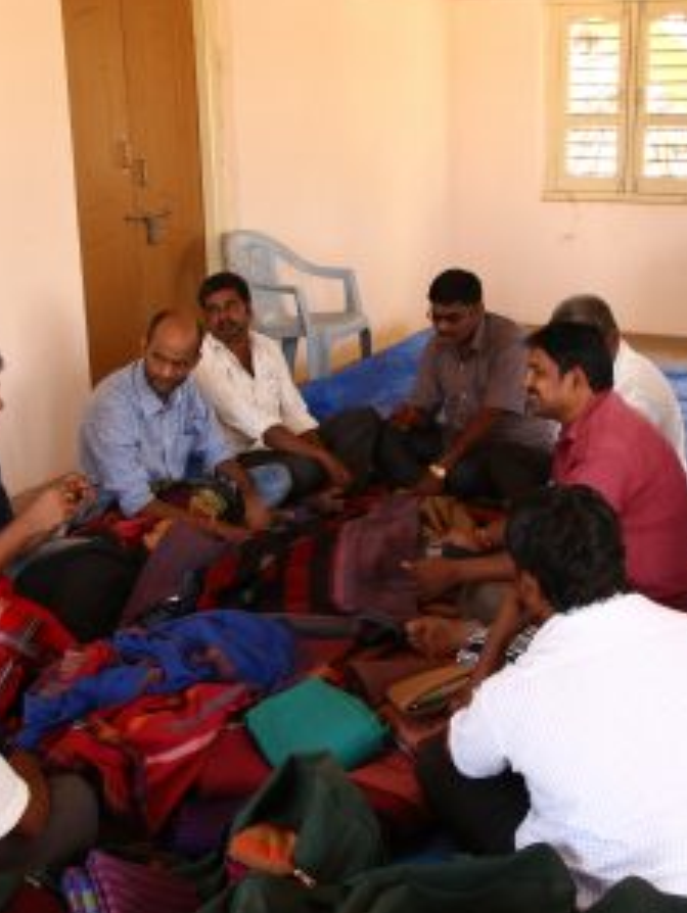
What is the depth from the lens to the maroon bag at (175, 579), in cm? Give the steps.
Opposite edges: (200, 526), (122, 626)
Real size across the view ≈ 32.0 cm
Size in the image = sqrt((200 - 122)^2 + (626 - 526)^2) = 127 px
Focal length ≈ 1280 px
Distance = focal length * real size / size in the image = 1280 * 32.0 / 127 = 322.5 cm
